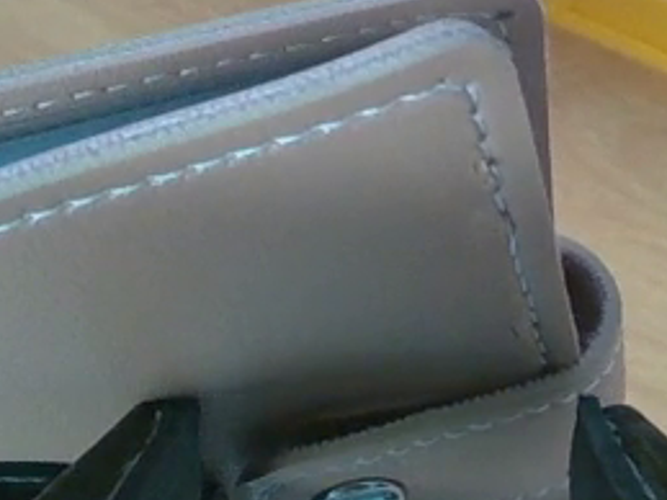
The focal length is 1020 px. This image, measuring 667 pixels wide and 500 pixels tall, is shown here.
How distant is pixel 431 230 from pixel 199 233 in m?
0.018

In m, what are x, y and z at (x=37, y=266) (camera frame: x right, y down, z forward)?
(-0.022, 0.001, 0.078)

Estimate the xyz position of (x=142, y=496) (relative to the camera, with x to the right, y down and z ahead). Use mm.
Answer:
(-14, 17, 77)

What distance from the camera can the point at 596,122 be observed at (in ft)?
1.281

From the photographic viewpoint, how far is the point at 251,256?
79mm

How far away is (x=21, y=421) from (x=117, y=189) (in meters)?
0.031

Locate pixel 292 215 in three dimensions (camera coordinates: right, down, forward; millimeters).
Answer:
(-3, -3, 76)

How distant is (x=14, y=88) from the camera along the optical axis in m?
0.082

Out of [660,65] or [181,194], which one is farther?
[660,65]

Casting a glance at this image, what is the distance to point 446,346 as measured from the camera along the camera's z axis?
90 millimetres

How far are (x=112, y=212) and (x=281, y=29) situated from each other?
0.063 feet

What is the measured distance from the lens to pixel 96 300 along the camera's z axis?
0.081 meters

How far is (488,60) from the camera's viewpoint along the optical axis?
67 millimetres

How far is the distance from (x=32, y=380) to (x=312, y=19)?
1.53 inches

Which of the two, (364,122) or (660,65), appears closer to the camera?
(364,122)

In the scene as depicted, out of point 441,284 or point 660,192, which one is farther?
point 660,192

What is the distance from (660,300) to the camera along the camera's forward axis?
37.8cm

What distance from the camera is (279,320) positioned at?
0.281ft

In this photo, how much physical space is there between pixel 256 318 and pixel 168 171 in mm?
18

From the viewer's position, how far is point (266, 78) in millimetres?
81
